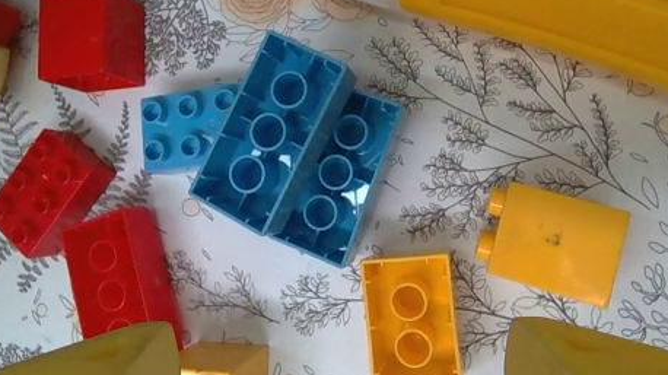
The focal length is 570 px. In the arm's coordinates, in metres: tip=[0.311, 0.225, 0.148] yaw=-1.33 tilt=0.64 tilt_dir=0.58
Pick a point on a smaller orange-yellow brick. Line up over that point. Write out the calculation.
Smaller orange-yellow brick: at (407, 291)
Where the gripper would land: (416, 280)
Error right in the image ≈ -0.004 m
Error up in the image ≈ -0.004 m
Image right, in the arm's axes = (cos(yaw), sin(yaw)) = (cos(-1.33), sin(-1.33)) = (0.238, -0.971)
Image up, in the arm's axes = (-sin(yaw), cos(yaw)) = (0.971, 0.238)
Move = error right × image right + error up × image up = -0.004 × (0.238, -0.971) + (-0.004) × (0.971, 0.238) = (-0.005, 0.003) m
Target = tip + move = (0.311, 0.225) + (-0.005, 0.003) = (0.306, 0.228) m
Length of the move = √((-0.005)² + 0.003²) = 0.006 m
Lined up to begin with (within 0.02 m)? 0.006 < 0.02, so yes
